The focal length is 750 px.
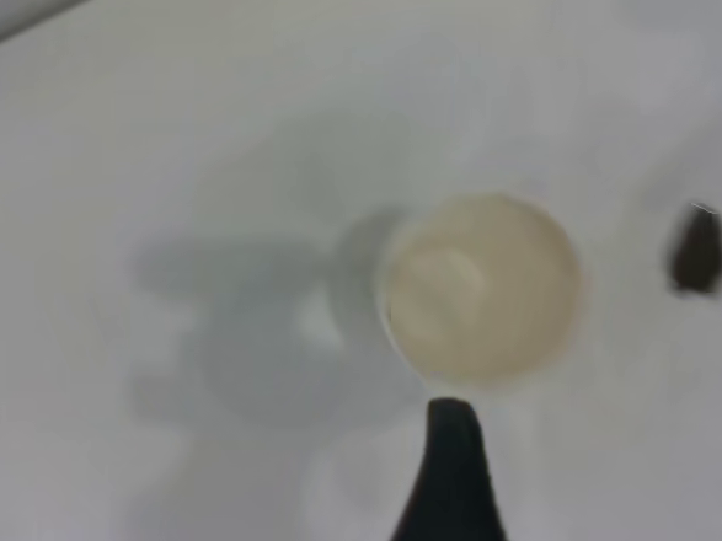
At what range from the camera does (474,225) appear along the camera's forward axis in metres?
0.45

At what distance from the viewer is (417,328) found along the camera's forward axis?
1.462ft

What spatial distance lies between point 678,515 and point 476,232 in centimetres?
20.8

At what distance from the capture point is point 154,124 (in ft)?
1.44

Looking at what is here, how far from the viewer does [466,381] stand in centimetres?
44.7

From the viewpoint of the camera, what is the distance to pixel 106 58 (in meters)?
0.44

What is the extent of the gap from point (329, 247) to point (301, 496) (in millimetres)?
146

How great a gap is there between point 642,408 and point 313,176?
241mm

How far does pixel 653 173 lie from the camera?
46.2cm

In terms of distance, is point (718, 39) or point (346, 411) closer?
point (346, 411)

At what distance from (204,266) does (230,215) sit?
0.108ft

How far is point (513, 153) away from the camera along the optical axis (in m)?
0.45

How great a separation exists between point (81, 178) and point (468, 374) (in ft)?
0.82

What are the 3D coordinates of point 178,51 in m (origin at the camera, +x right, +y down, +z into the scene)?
(-0.106, -0.128, 0.444)

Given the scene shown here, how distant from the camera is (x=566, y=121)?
45.9cm

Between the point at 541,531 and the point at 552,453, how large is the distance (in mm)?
47

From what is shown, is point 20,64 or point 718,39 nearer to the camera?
point 20,64

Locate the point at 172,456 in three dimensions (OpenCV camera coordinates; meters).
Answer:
(-0.108, 0.107, 0.433)

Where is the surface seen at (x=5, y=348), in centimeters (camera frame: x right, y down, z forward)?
(-20.0, 4.4, 42.8)

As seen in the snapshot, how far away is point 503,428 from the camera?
0.45 meters
